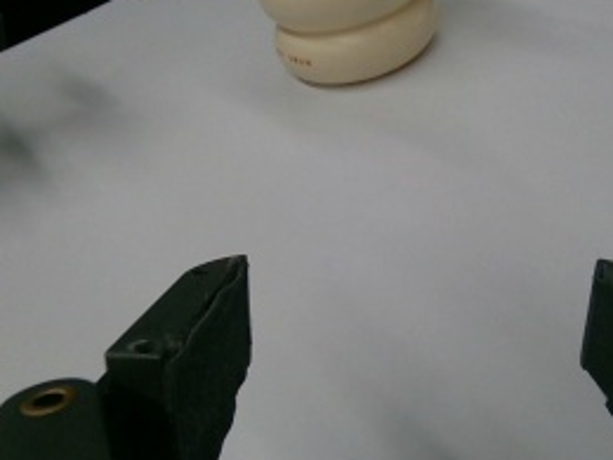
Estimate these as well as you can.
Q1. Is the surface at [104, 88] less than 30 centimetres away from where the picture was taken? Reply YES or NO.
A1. NO

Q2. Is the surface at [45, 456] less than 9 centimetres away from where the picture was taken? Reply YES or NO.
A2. YES

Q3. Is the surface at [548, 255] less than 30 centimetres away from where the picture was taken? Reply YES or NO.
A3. YES

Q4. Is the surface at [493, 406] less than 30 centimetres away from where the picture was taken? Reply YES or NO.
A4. YES

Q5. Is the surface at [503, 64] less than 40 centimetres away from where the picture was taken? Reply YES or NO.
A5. YES

